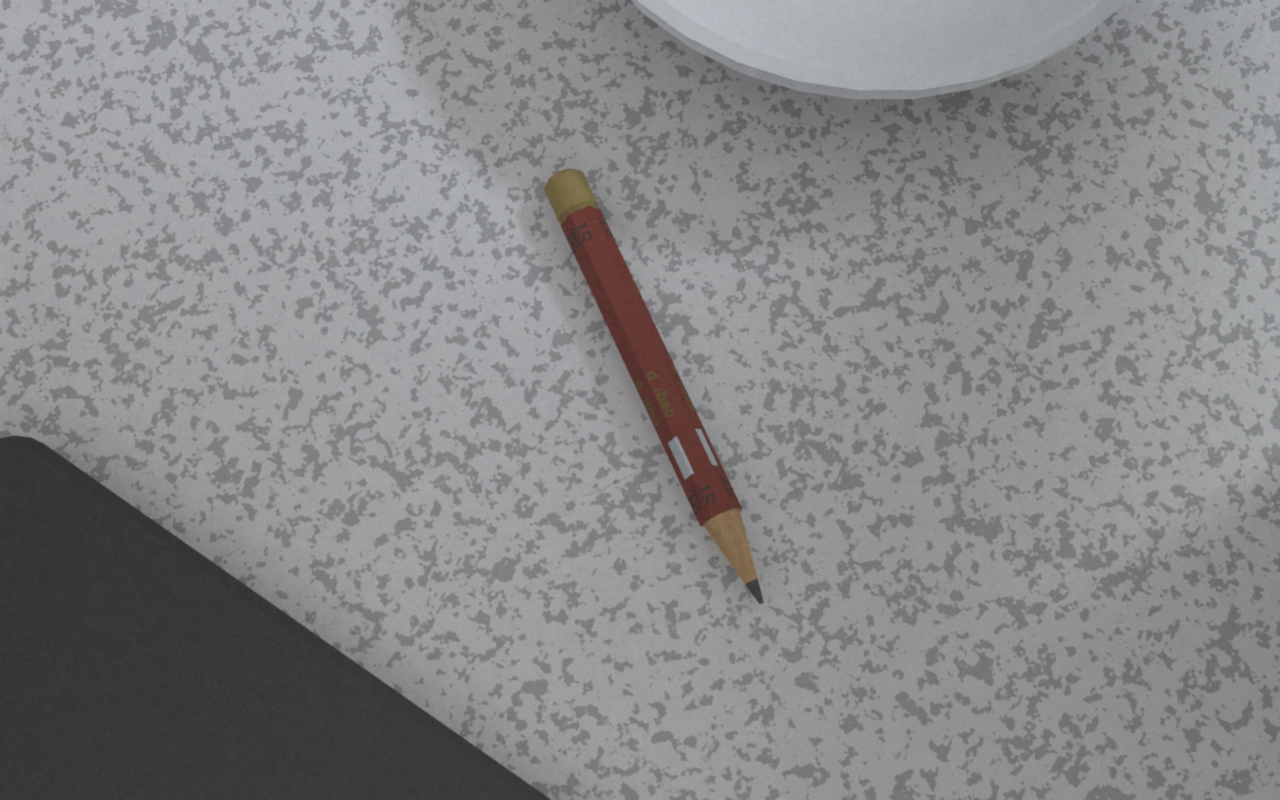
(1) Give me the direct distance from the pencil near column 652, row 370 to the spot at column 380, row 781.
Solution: 8.2 centimeters
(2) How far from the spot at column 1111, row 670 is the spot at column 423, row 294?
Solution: 13.6 centimeters
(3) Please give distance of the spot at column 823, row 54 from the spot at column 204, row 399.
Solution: 12.8 centimeters
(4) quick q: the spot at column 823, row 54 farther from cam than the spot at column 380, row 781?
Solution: yep
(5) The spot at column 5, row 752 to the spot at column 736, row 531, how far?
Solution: 12.3 centimeters
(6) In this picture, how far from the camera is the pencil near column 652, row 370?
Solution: 28.4 centimeters
